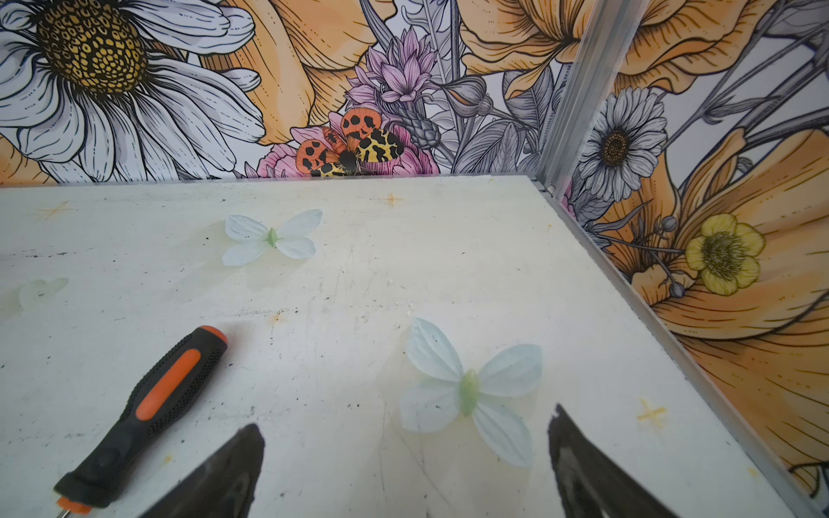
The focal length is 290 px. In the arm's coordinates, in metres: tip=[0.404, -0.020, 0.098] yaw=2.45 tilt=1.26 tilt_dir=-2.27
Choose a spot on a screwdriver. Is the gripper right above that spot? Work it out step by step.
Screwdriver: pixel (162, 396)
Where the gripper would land: (399, 499)
Offset right in the image ≈ -0.137 m
Offset up in the image ≈ 0.042 m
Image right, in the arm's axes = (cos(yaw), sin(yaw)) = (cos(2.45), sin(2.45)) = (-0.770, 0.638)
Image up, in the arm's axes = (-sin(yaw), cos(yaw)) = (-0.638, -0.770)
Move = offset right · image right + offset up · image up = -0.137 · (-0.770, 0.638) + 0.042 · (-0.638, -0.770) = (0.079, -0.120) m
Goal = tip + move = (0.404, -0.020) + (0.079, -0.120) = (0.483, -0.140) m
Length of the move = √(0.079² + (-0.120)²) = 0.144 m
Lined up (within 0.02 m)? 0.144 ≥ 0.02, so no
